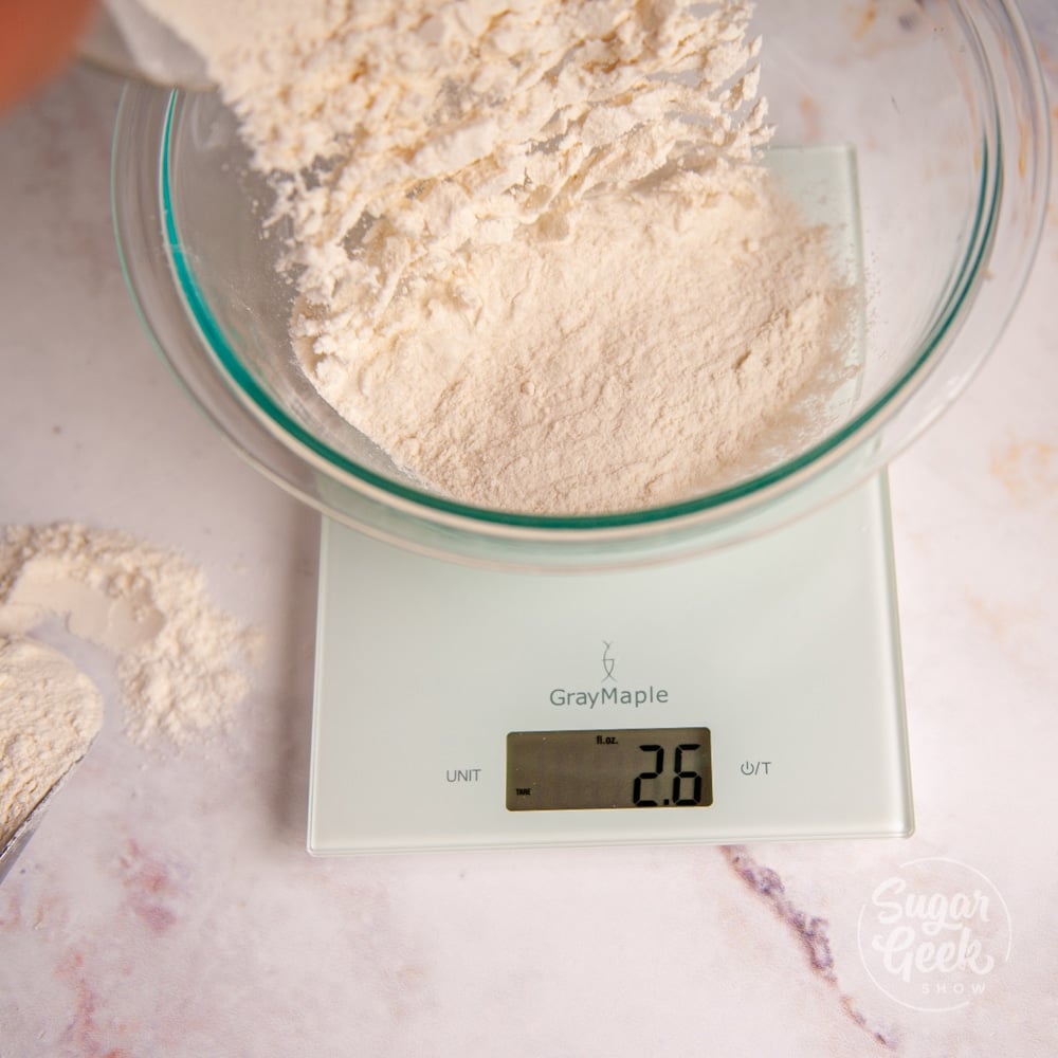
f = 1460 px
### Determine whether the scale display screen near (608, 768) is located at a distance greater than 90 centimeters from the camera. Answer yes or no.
no

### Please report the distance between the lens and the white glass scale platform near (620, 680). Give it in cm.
About 38.5 centimeters from the camera.

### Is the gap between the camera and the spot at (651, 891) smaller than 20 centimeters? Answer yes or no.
no

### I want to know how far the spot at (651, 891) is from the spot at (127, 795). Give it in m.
Around 0.146 meters, point to point.

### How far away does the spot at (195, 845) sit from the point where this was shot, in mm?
That's 398 millimeters.

